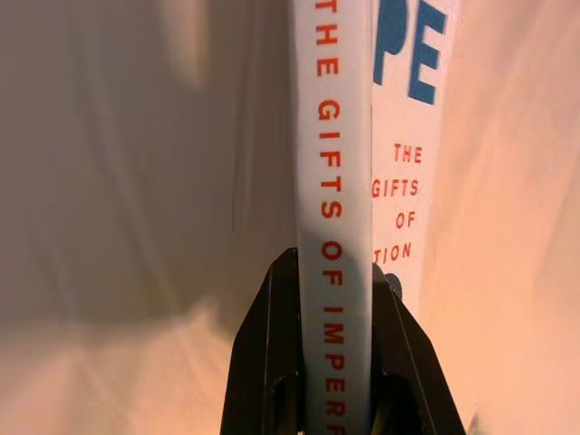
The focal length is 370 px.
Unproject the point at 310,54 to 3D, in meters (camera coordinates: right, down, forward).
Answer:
(0.003, -0.027, 0.062)

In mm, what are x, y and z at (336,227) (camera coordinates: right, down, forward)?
(8, 2, 63)

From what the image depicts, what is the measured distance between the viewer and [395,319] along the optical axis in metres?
0.074

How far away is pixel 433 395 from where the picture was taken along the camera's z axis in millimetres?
62

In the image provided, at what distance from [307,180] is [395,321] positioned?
3.4 centimetres

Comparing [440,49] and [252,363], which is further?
[440,49]

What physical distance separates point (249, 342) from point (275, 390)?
0.011 metres

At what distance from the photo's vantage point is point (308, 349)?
0.065m

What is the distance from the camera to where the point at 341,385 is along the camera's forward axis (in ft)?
0.214

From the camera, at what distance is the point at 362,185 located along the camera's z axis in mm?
63

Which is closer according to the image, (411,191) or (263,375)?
(263,375)

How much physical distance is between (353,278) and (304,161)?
0.022 metres

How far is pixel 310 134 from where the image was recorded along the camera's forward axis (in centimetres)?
6.3

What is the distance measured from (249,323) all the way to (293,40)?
0.053 m

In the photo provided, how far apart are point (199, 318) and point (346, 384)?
6.5 cm

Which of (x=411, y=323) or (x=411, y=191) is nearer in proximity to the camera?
(x=411, y=323)

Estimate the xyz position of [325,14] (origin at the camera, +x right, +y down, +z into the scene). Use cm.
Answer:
(0.6, -3.3, 6.1)

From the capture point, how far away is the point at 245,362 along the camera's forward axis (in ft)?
0.213

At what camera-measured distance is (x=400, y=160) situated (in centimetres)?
12.4

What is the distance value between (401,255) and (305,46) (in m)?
0.089

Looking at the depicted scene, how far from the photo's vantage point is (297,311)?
0.074 metres
